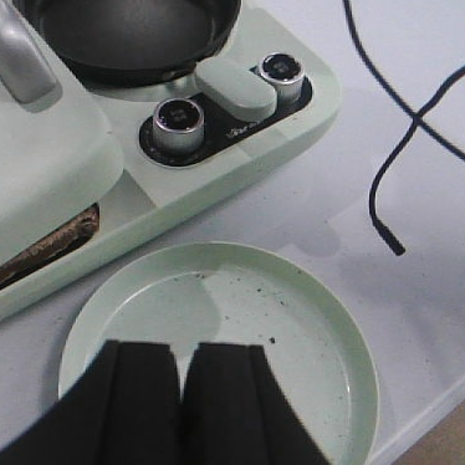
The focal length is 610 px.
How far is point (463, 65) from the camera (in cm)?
53.5
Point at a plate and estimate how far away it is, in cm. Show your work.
Location: (185, 295)
Edges: (89, 298), (377, 390)
Size in the image = sqrt((377 - 89)^2 + (390 - 298)^2) = 302 px
Physical size: about 18.0 cm
Depth = focal length * physical size / size in the image = 610 * 18.0 / 302 = 36.4 cm
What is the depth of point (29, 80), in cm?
30.9
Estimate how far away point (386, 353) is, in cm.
39.1
